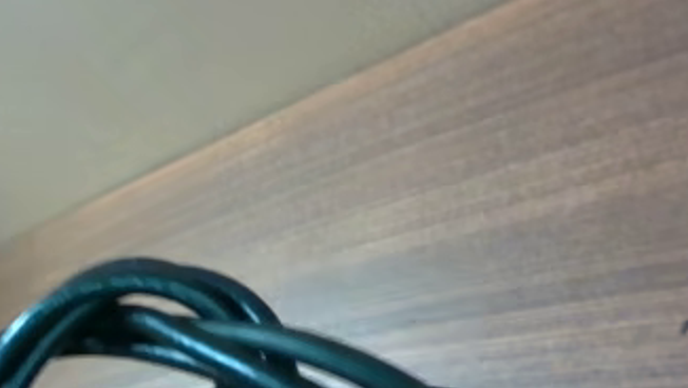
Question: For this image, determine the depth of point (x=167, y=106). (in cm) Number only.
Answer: 61.0

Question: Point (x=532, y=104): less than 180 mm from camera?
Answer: No.

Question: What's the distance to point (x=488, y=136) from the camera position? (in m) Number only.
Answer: 0.437

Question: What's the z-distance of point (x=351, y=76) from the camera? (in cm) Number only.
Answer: 55.8

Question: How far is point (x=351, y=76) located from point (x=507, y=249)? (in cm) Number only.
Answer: 22.9

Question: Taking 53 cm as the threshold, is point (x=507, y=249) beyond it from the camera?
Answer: No.

